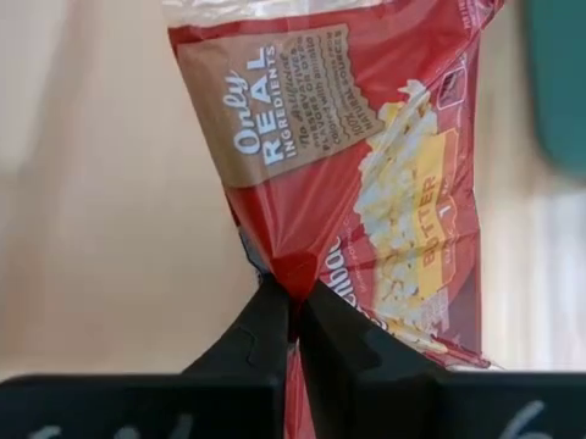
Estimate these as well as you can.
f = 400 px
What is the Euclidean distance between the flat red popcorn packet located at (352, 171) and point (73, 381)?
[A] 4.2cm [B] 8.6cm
[B]
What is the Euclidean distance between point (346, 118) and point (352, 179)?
1.6cm.
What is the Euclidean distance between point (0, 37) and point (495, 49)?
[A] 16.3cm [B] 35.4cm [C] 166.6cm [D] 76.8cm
[B]
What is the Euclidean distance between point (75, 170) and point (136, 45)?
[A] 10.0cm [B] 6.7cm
[B]
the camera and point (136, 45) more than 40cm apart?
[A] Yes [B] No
[B]
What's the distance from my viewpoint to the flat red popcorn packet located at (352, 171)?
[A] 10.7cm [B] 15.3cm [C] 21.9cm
[A]
